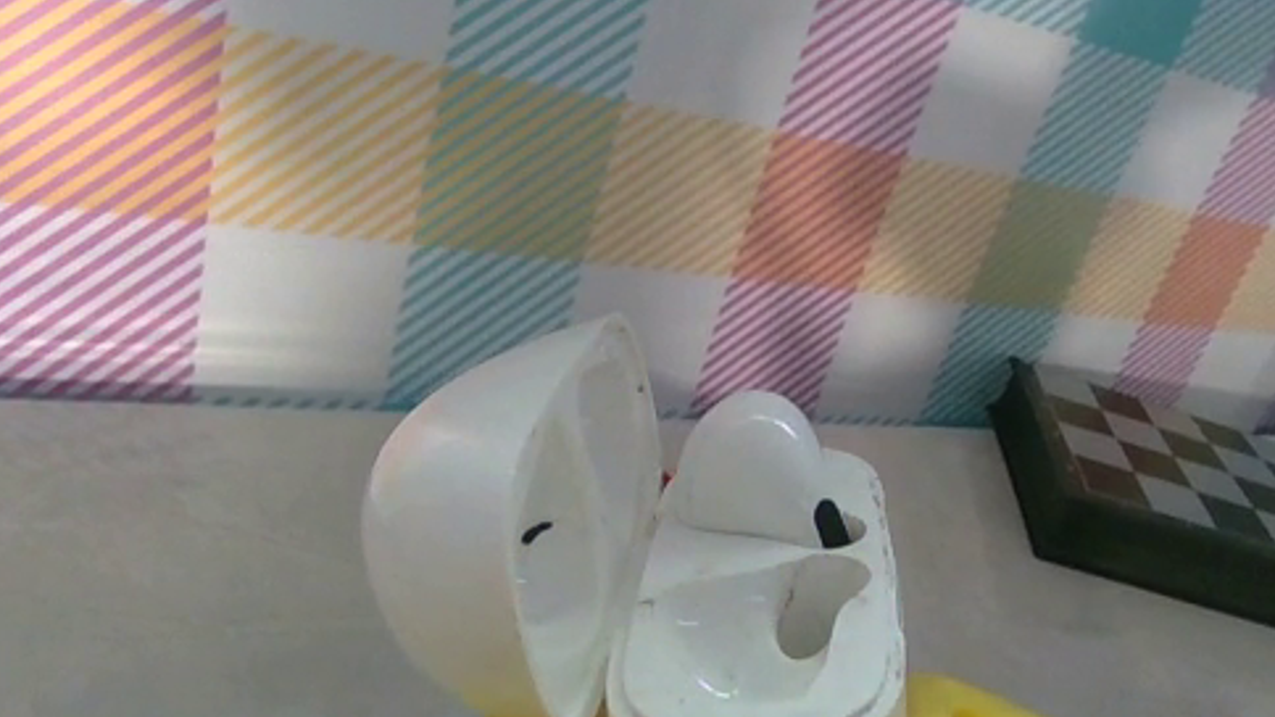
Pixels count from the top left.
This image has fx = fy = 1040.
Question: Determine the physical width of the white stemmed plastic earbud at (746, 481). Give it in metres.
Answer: 0.012

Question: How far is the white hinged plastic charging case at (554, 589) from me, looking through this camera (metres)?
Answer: 0.070

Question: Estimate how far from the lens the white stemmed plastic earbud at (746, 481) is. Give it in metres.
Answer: 0.085

